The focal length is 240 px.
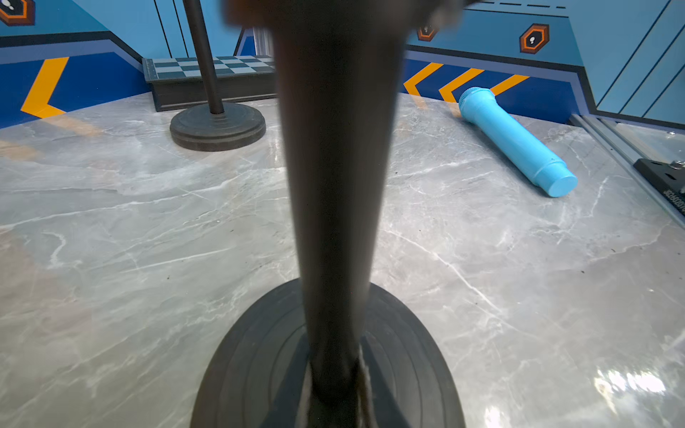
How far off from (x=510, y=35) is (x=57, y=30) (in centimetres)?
73.5

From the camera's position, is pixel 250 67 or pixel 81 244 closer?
pixel 81 244

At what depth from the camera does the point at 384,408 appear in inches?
2.39

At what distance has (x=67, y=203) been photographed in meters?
0.196

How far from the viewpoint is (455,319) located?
146 millimetres

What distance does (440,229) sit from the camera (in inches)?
8.06

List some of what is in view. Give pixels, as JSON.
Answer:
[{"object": "pole", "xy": [334, 184]}]

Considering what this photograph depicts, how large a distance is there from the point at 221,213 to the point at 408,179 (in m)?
0.187

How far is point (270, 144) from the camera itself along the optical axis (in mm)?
299

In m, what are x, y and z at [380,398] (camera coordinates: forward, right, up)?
(0.063, 0.012, -0.047)

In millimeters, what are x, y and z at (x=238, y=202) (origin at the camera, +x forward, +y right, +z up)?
(212, -86, 6)

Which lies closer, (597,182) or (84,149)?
(84,149)

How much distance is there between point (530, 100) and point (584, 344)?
1.719 ft

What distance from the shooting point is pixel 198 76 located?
14.31 inches

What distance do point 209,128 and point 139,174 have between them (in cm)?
8.4

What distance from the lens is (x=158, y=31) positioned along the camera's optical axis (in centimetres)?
44.1

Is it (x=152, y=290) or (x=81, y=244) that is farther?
(x=81, y=244)

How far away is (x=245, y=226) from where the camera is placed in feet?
0.626
